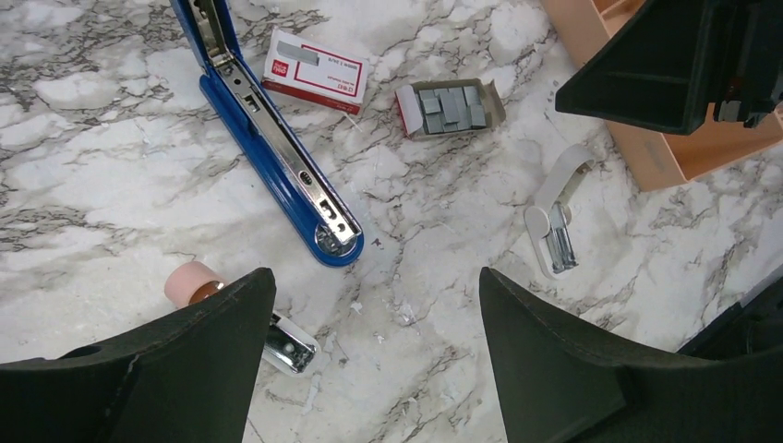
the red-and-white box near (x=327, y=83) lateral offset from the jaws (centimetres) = left 4
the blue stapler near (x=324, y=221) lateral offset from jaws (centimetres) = left 4
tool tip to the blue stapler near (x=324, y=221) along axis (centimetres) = 8
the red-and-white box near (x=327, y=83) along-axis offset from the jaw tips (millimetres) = 167
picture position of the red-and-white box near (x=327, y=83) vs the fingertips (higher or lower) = higher
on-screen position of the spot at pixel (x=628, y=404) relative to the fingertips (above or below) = below
